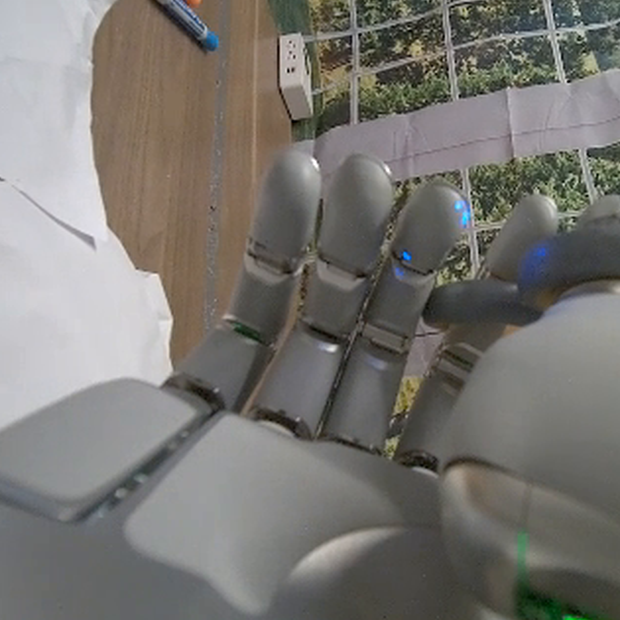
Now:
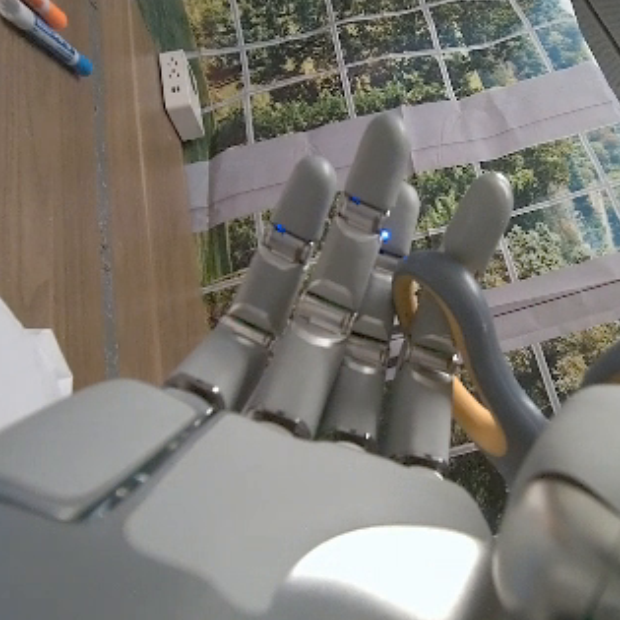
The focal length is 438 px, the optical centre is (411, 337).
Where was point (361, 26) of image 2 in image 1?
[473, 7]
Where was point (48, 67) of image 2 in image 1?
[180, 40]
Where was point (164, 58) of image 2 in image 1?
[283, 40]
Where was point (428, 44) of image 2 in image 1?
[541, 24]
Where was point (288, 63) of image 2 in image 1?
[397, 46]
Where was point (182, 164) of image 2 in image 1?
[290, 141]
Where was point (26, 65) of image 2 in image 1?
[162, 37]
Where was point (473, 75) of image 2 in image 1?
[588, 56]
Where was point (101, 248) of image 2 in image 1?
[210, 210]
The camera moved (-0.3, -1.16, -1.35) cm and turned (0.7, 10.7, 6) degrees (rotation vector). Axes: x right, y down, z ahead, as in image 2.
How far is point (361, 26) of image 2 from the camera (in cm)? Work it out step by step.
In image 1: (473, 7)
Lens distortion: small, but non-square pixels can throw off triangulation
Depth by eye ≈ 92.3 cm
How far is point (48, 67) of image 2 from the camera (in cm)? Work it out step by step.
In image 1: (180, 40)
Lens distortion: small, but non-square pixels can throw off triangulation
Depth by eye ≈ 41.9 cm
